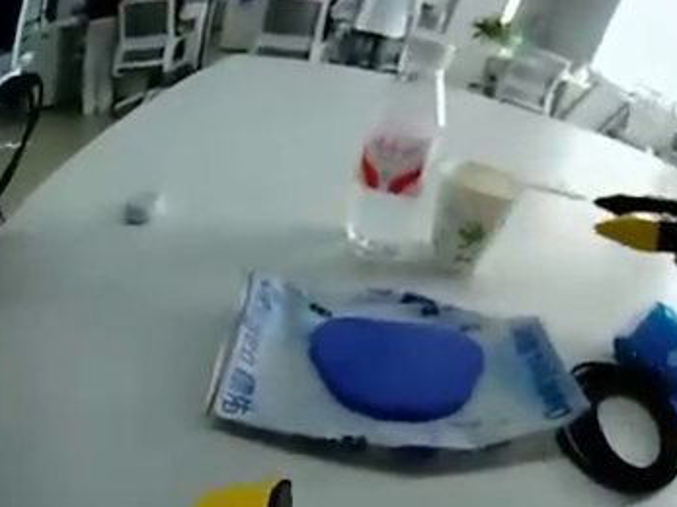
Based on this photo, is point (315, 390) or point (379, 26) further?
point (379, 26)

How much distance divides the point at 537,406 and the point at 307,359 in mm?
138

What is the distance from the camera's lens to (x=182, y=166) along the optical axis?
446 mm

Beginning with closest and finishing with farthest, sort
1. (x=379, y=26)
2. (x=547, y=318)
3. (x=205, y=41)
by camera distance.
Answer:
(x=547, y=318) < (x=379, y=26) < (x=205, y=41)

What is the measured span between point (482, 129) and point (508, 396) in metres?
0.635

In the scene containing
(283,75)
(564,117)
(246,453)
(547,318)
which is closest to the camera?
(246,453)

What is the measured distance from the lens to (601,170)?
2.320 feet

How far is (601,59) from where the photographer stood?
11.261 feet

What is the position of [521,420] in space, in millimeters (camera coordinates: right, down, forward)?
(98, 93, 199)

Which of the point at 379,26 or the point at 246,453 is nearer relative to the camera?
the point at 246,453

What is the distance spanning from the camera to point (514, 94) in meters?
2.942

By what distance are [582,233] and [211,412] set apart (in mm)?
453

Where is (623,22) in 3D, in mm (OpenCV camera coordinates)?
(2645, -2602, 3105)

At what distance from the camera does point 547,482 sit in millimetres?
181

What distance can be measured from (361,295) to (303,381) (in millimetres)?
82

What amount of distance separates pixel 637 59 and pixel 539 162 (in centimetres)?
370.5

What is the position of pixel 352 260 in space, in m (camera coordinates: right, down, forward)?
(0.011, 0.006, 0.336)

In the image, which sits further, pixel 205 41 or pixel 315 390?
pixel 205 41

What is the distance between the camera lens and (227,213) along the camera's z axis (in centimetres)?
37.5

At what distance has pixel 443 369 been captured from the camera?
0.769 ft

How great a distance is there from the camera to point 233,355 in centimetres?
22.2

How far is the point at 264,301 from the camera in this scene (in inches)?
10.10
